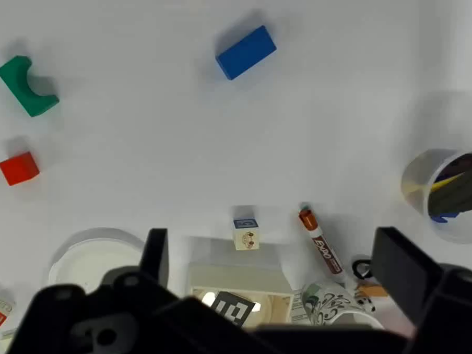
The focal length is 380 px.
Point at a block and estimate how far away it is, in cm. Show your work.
Location: (254, 47)
Edges: (222, 69), (270, 36)
Span in pixels = sqrt((270 - 222)^2 + (69 - 36)^2) = 58 px
Real span ≈ 6.3 cm
Distance from the camera = focal length * real span / span in pixels = 380 * 6.3 / 58 = 41.3 cm
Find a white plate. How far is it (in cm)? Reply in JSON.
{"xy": [106, 249], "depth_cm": 50.9}
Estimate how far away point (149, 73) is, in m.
0.46
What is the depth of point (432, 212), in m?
0.45
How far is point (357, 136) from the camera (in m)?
0.49
